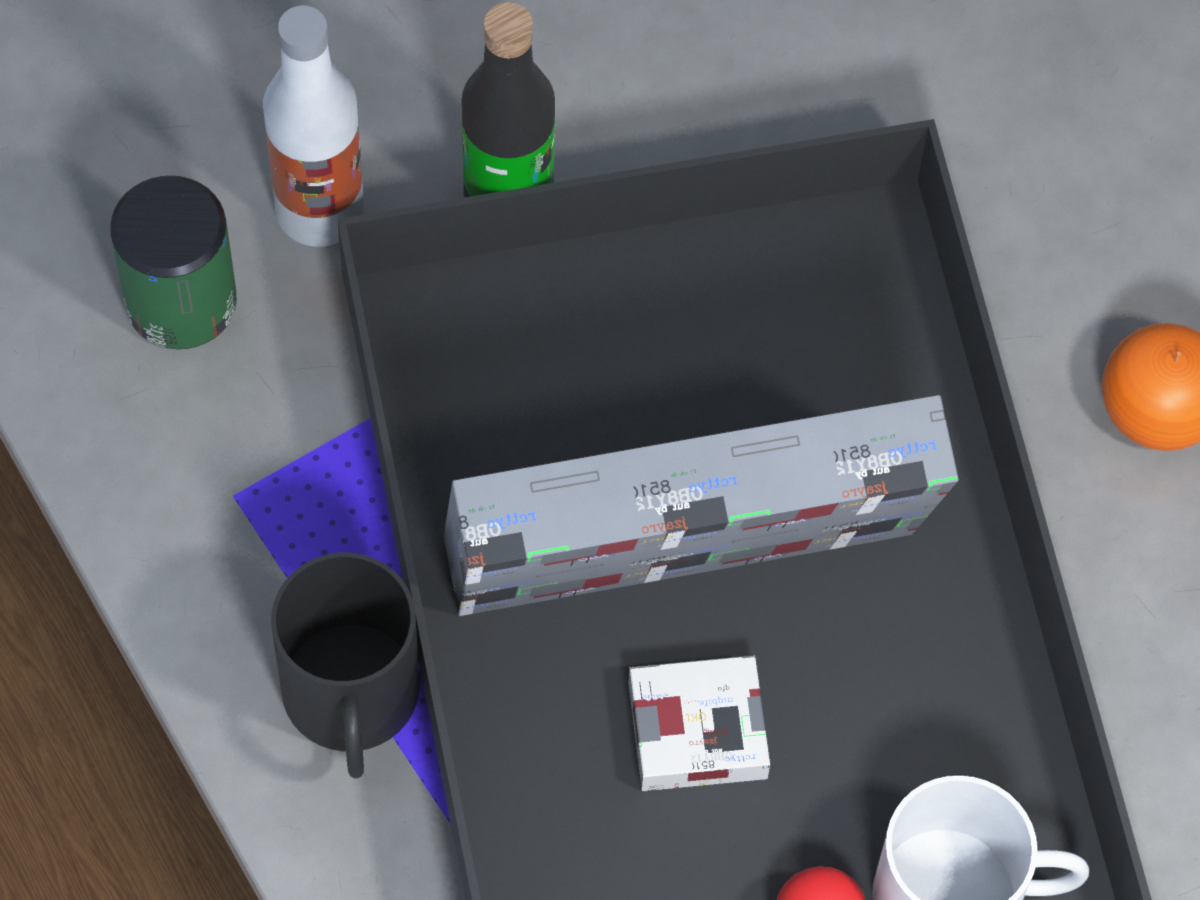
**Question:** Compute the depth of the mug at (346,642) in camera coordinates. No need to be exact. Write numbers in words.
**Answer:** eight feet

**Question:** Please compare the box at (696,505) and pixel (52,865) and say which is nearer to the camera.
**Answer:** the box at (696,505)

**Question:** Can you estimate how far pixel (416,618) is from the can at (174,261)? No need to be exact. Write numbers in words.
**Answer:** one foot

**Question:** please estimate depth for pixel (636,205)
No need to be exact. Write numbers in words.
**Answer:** eight feet

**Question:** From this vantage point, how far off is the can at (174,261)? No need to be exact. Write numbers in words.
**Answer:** eight feet

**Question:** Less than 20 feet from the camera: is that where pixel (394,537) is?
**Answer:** yes

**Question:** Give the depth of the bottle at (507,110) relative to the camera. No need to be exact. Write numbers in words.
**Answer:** eight feet

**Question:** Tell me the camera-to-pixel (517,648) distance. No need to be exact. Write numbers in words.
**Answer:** eight feet

